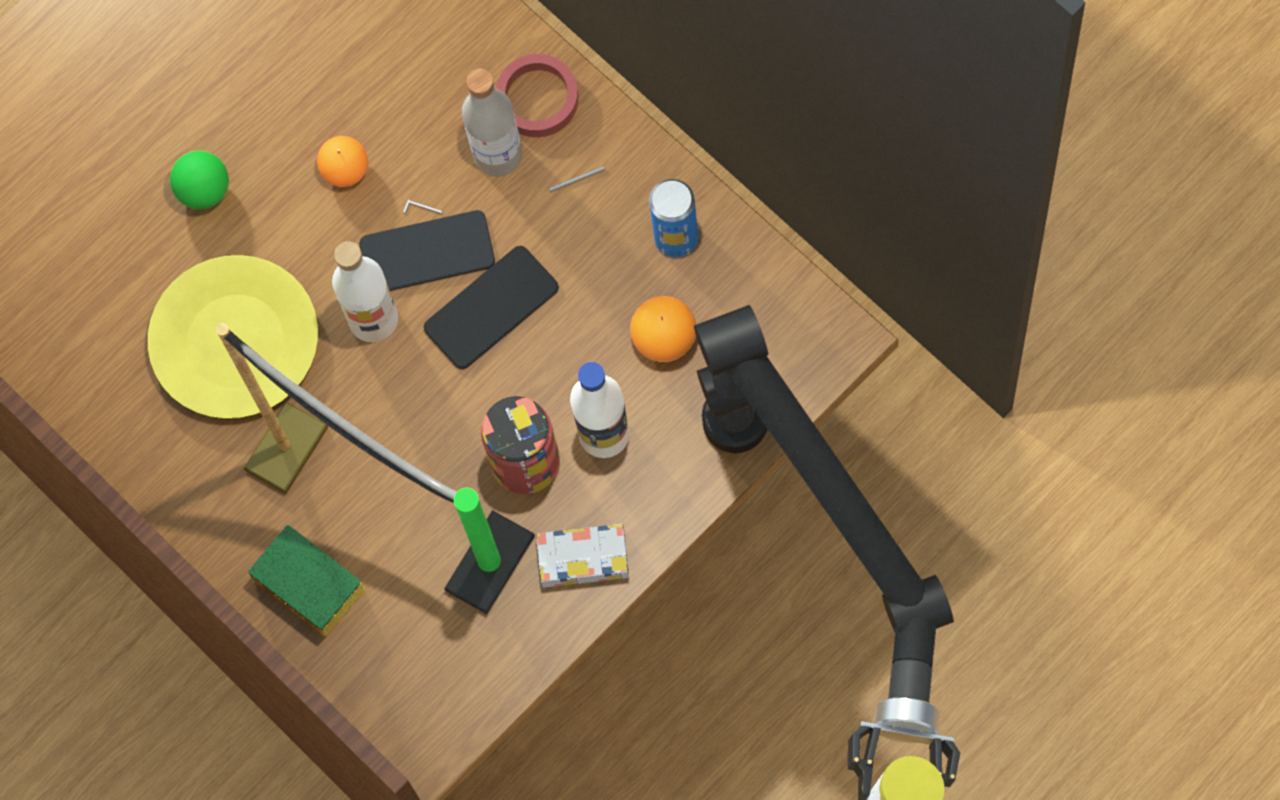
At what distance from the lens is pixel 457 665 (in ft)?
12.96

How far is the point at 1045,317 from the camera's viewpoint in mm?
4941

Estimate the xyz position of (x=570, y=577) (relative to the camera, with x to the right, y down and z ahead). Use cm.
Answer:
(-8.0, 20.5, 394.5)

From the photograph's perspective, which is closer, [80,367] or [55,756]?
[80,367]

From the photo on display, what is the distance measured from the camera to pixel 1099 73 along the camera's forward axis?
504.8 cm

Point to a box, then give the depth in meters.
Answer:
(582, 555), 3.952 meters

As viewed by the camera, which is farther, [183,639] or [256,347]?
[183,639]

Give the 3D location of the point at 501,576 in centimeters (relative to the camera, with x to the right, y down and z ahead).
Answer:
(-16.1, 20.5, 396.4)

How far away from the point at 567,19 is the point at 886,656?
1071 mm

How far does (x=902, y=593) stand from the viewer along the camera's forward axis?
12.579 ft

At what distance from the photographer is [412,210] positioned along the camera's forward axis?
4.12 m

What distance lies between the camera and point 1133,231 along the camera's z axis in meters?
4.97

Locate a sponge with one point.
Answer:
[306, 580]

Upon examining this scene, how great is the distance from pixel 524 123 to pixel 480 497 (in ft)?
1.52

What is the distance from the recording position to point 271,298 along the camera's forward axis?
13.412ft

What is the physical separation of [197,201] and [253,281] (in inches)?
4.59

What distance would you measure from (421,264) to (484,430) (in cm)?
29.8

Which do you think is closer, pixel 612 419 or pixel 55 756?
pixel 612 419

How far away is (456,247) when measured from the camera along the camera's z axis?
13.432 ft
